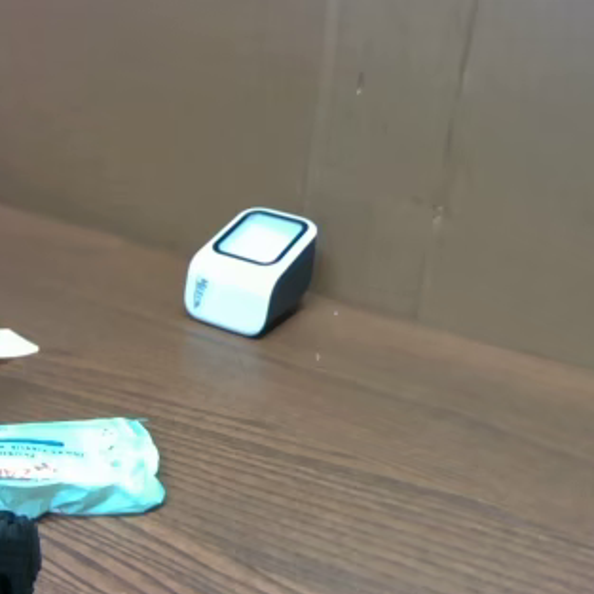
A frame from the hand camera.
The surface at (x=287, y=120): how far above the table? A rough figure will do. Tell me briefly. The surface at (x=287, y=120) is 180 mm above the table.
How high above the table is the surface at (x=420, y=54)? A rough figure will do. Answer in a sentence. Relative to the table, the height of the surface at (x=420, y=54) is 263 mm.
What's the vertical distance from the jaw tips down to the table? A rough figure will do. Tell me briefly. The tool tip's height over the table is 192 mm.
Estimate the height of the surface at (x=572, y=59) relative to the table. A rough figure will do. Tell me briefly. The surface at (x=572, y=59) is 278 mm above the table.
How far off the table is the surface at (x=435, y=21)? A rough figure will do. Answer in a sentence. Measured up from the table, the surface at (x=435, y=21) is at 293 mm.
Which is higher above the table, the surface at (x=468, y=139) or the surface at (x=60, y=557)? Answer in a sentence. Of the surface at (x=468, y=139) and the surface at (x=60, y=557), the surface at (x=468, y=139) is higher.
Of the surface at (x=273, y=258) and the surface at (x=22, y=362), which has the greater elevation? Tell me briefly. The one that's higher is the surface at (x=273, y=258).
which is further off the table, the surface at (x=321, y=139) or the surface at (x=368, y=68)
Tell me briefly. The one that's higher is the surface at (x=368, y=68).
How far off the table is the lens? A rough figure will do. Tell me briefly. The lens's height over the table is 262 mm.
